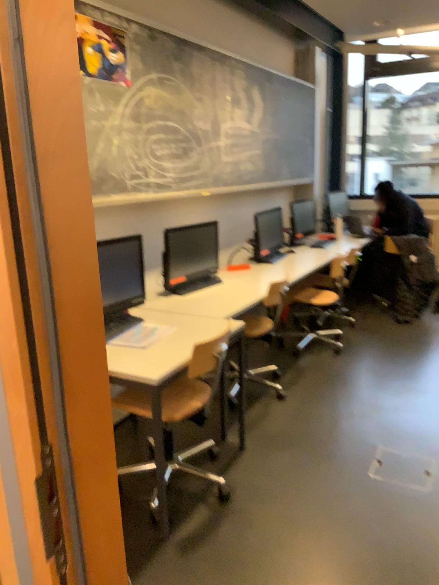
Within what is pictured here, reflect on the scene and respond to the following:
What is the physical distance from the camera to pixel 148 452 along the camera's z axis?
212cm

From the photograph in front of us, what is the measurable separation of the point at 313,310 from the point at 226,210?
1.22m

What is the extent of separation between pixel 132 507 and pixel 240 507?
1.58ft

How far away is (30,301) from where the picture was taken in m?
0.64

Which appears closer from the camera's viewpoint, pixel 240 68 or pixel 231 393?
pixel 231 393

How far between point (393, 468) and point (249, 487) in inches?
29.1

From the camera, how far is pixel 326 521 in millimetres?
2119

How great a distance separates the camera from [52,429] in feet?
2.27

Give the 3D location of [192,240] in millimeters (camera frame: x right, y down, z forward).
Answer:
(-182, -317, 3373)

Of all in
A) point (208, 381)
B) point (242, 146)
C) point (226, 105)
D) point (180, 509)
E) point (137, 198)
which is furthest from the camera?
point (242, 146)

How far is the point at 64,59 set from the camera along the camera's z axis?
627 millimetres

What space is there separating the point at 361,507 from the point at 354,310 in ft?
9.63

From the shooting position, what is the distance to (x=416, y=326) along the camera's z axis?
14.8 feet

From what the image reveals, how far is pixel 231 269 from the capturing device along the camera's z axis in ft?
12.2

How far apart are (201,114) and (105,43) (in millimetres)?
1055

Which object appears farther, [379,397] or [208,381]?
[379,397]

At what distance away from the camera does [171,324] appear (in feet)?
8.11

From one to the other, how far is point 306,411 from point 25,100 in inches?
109

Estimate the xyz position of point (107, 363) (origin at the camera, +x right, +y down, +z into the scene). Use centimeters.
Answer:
(-46, 32, 202)

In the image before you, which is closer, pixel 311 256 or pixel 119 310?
pixel 119 310

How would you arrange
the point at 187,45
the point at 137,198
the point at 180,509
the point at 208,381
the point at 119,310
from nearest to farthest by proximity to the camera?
1. the point at 180,509
2. the point at 208,381
3. the point at 119,310
4. the point at 137,198
5. the point at 187,45

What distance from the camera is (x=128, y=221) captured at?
3340 mm

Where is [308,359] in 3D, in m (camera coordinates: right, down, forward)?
(0.71, 0.58, 3.88)
